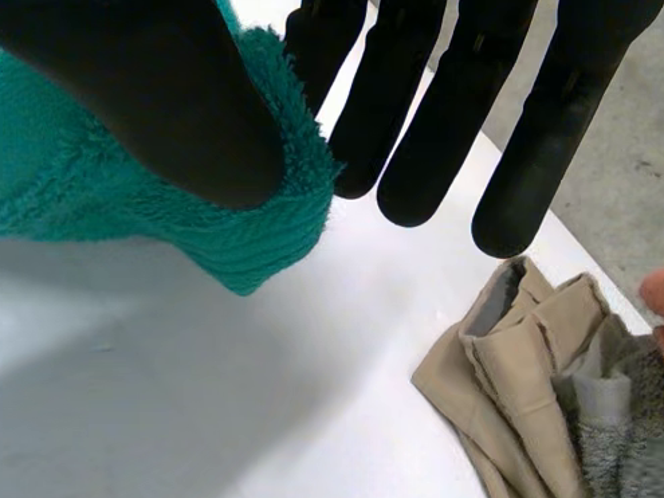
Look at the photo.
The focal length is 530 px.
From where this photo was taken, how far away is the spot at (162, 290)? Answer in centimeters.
21.0 cm
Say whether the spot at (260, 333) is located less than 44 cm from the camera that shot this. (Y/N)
Y
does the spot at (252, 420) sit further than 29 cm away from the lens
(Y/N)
N
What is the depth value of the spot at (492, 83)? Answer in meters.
0.127 m
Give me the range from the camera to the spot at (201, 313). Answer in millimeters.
216 mm
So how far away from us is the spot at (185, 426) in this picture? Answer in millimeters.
184 mm
